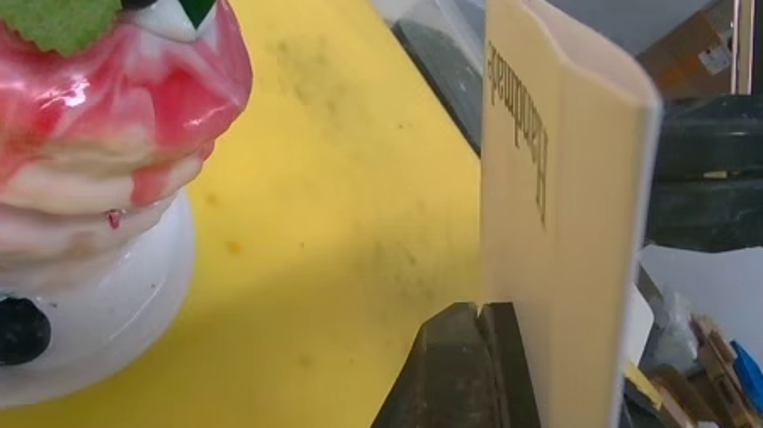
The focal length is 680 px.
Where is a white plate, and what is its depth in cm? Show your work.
Pixel: (106, 320)
Opposite edges: (37, 298), (96, 381)
Apparent size = √((96 − 37)² + (381 − 298)²) = 102 px
Physical size ≈ 2.0 cm
Depth = focal length × physical size ÷ apparent size = 680 × 2.0 ÷ 102 = 13.3 cm
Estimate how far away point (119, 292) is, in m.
0.15
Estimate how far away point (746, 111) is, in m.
0.13
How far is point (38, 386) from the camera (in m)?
0.12
